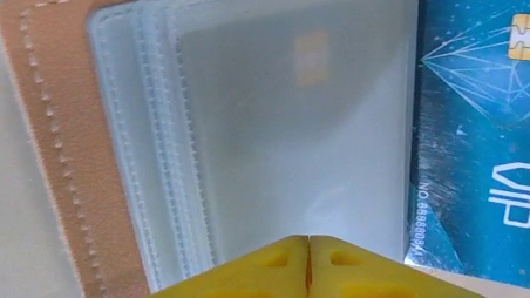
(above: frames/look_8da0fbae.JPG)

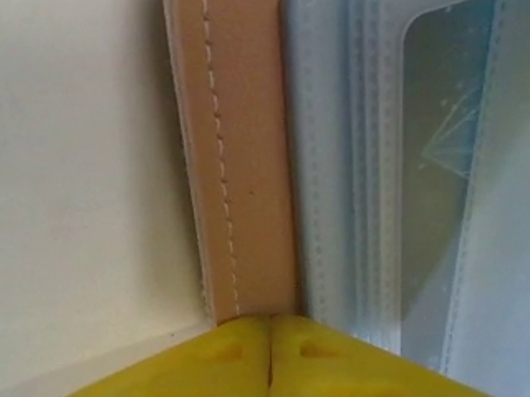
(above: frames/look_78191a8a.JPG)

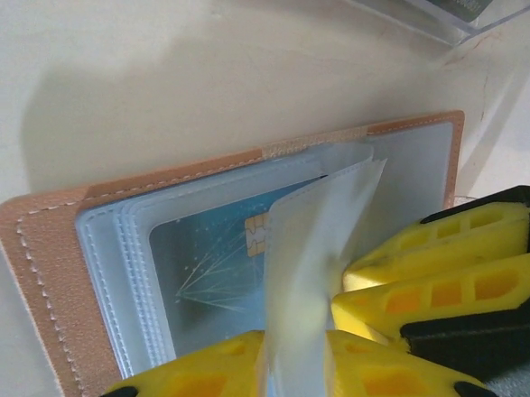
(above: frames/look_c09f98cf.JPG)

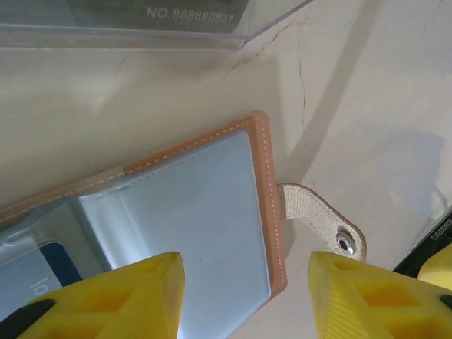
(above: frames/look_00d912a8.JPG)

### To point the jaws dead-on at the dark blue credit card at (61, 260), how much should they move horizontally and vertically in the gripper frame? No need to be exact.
Left by 52 mm, then up by 9 mm.

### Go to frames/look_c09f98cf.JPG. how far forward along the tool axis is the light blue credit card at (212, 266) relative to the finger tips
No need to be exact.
7 mm.

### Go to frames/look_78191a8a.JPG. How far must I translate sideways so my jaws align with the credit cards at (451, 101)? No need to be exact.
Right by 23 mm.

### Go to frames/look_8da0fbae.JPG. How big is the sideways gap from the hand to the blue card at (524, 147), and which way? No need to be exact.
Right by 51 mm.

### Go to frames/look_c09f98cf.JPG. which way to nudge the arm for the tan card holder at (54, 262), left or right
Left.

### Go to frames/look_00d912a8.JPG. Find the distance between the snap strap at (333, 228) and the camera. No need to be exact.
124 mm.

